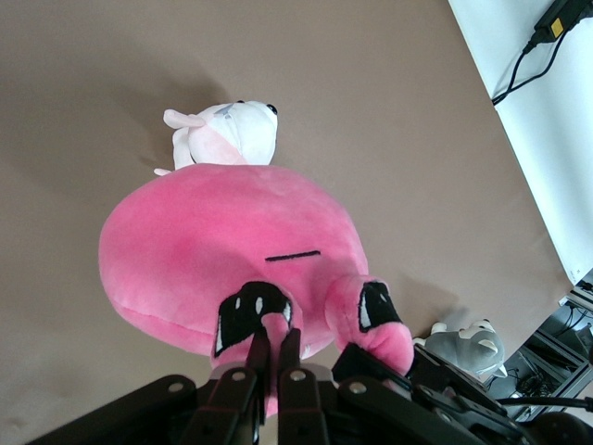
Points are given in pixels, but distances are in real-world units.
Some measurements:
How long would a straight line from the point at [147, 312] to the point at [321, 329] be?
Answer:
Approximately 3.9 inches.
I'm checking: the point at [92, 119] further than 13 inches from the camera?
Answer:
Yep.
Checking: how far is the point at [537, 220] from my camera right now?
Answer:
Approximately 36.4 inches.
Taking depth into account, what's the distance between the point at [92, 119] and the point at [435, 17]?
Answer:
Approximately 22.4 inches.
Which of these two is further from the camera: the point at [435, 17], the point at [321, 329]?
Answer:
The point at [435, 17].
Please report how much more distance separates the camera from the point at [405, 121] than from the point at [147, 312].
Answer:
Approximately 18.1 inches.
